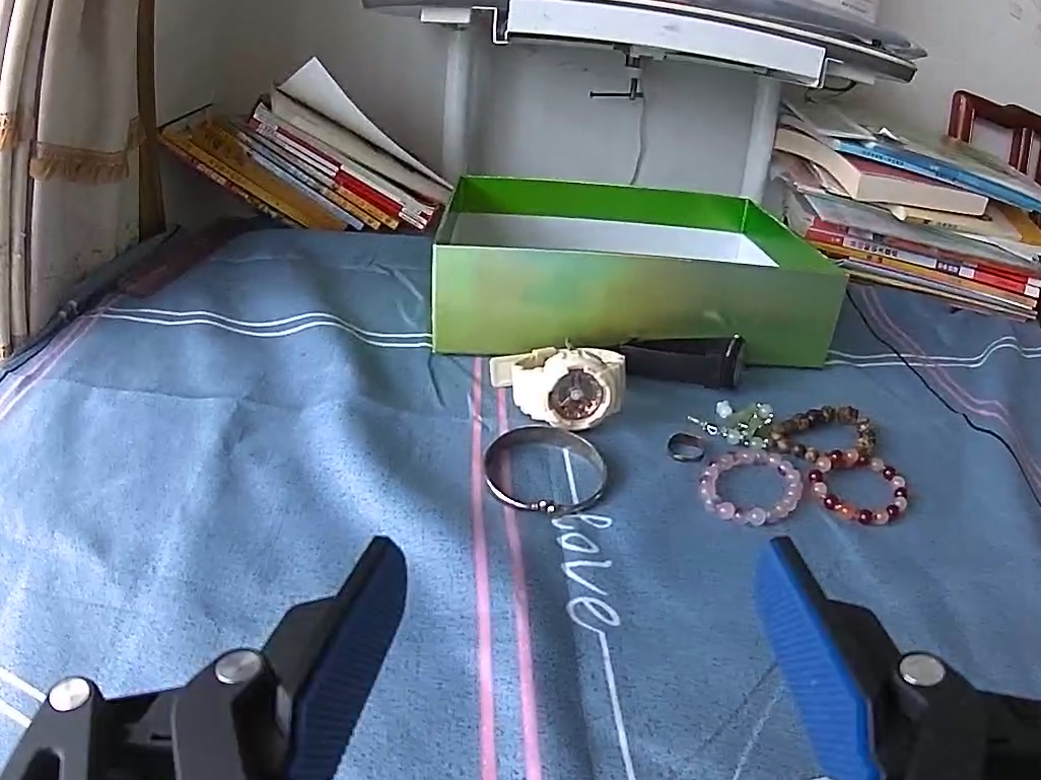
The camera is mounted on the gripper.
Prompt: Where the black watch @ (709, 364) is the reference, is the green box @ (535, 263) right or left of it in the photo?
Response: left

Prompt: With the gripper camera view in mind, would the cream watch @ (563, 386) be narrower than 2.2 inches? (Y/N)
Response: Y

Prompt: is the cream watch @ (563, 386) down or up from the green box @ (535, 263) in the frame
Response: down

